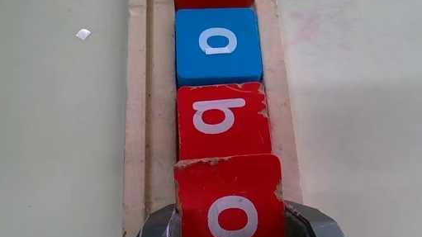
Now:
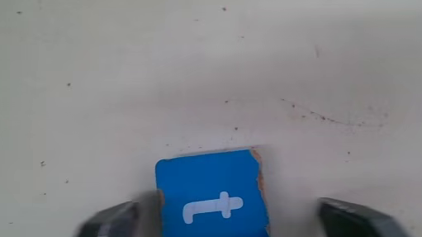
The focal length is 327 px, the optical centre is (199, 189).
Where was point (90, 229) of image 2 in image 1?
on the gripper
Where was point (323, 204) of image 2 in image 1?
on the gripper
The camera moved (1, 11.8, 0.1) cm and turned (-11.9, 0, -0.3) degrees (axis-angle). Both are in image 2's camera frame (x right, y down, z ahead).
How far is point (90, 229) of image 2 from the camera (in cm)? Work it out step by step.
In image 1: it moves with the camera, so can't triangulate
Estimated depth ~ 7.5 cm
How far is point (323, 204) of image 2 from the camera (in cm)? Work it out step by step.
In image 1: it moves with the camera, so can't triangulate
Estimated depth ~ 10.1 cm
